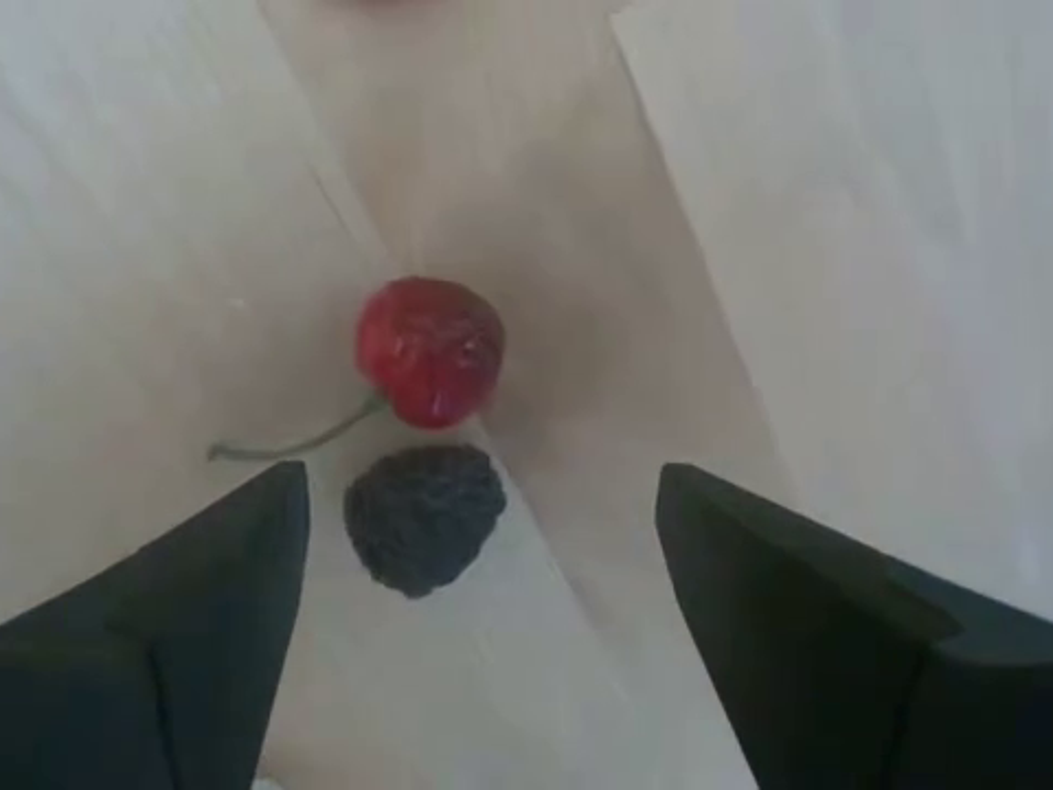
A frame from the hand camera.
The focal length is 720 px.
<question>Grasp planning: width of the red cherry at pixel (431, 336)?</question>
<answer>A grasp on the red cherry at pixel (431, 336) requires a jaw opening of about 0.021m.</answer>
